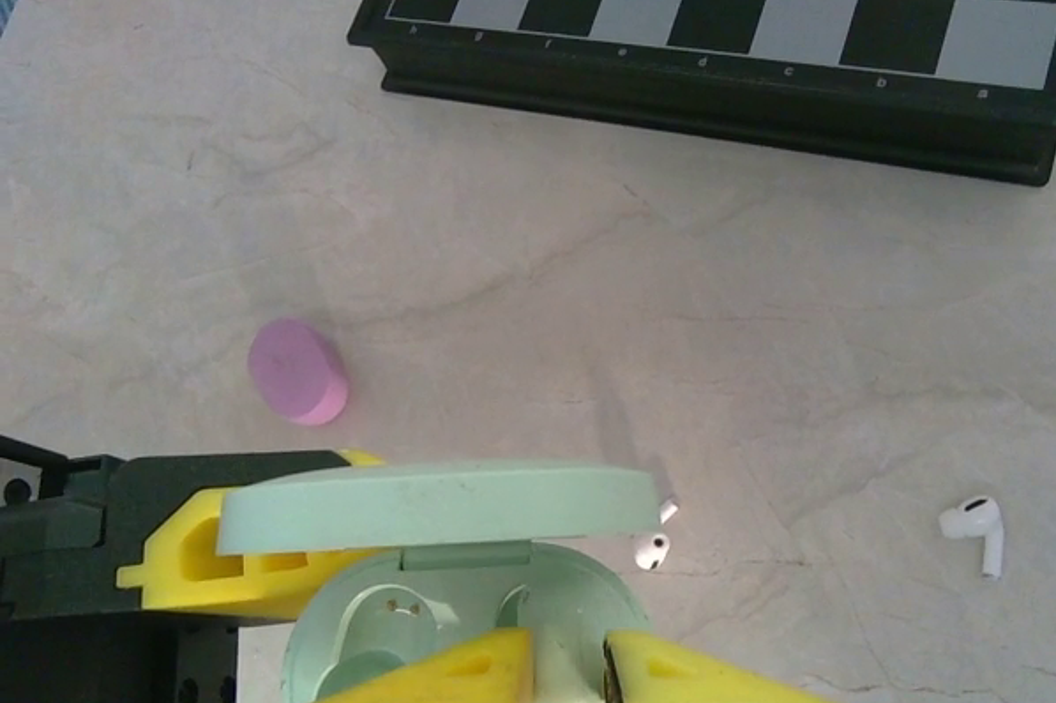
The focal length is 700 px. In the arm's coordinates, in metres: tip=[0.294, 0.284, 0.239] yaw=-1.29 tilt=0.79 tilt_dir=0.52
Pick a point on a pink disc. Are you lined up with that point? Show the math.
Pink disc: at (295, 366)
Spot straight below the gripper: (582, 661)
Gap right in the image: about -0.186 m
Gap up in the image: about 0.130 m
Image right, in the arm's axes = (cos(yaw), sin(yaw)) = (cos(-1.29), sin(-1.29)) = (0.277, -0.961)
Image up, in the arm's axes = (-sin(yaw), cos(yaw)) = (0.961, 0.277)
Move = gap right * image right + gap up * image up = -0.186 * (0.277, -0.961) + 0.130 * (0.961, 0.277) = (0.073, 0.215) m
Target = tip + move = (0.294, 0.284) + (0.073, 0.215) = (0.367, 0.499) m
Distance to move = sqrt(0.073^2 + 0.215^2) = 0.227 m
Lined up (within 0.02 m)? 0.227 >= 0.02, so no
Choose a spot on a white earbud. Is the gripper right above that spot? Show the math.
White earbud: at (975, 516)
Spot straight below the gripper: (582, 661)
Gap right in the image: about 0.119 m
Gap up in the image: about 0.044 m
Image right, in the arm's axes = (cos(yaw), sin(yaw)) = (cos(-1.29), sin(-1.29)) = (0.277, -0.961)
Image up, in the arm's axes = (-sin(yaw), cos(yaw)) = (0.961, 0.277)
Move = gap right * image right + gap up * image up = 0.119 * (0.277, -0.961) + 0.044 * (0.961, 0.277) = (0.075, -0.102) m
Target = tip + move = (0.294, 0.284) + (0.075, -0.102) = (0.369, 0.182) m
Distance to move = sqrt(0.075^2 + (-0.102)^2) = 0.127 m
Lined up (within 0.02 m)? 0.127 >= 0.02, so no
